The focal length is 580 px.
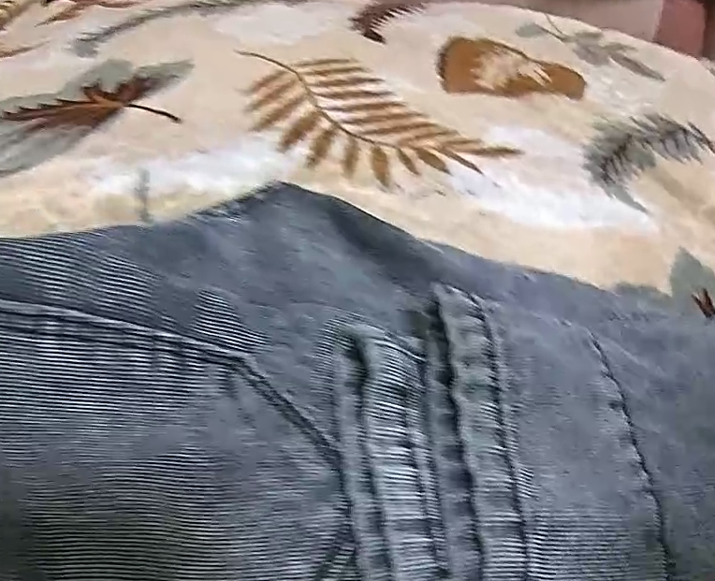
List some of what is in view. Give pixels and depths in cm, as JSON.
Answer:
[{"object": "cream blanket", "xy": [380, 76], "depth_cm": 36.4}]

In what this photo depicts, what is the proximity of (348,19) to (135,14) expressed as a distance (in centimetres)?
19.0

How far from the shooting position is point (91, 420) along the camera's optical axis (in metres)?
0.13

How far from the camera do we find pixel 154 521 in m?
0.12

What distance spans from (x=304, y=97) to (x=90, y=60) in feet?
0.63

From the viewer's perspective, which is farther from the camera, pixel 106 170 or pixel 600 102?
pixel 600 102

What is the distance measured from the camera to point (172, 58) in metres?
0.39

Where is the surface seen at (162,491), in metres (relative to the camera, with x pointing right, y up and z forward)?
(-0.046, -0.046, 0.124)

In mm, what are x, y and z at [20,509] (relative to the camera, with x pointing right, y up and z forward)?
(-79, -48, 112)

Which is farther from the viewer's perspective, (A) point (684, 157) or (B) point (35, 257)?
(A) point (684, 157)

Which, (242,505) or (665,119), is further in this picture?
(665,119)

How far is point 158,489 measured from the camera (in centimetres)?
12.4

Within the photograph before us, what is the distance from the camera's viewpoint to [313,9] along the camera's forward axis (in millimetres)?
452

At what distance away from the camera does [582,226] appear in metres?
0.28

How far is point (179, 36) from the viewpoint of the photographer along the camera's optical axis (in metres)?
0.41

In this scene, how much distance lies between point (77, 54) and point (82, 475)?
0.40 meters

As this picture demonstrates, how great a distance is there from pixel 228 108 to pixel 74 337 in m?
0.22

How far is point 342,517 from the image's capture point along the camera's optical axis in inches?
5.11
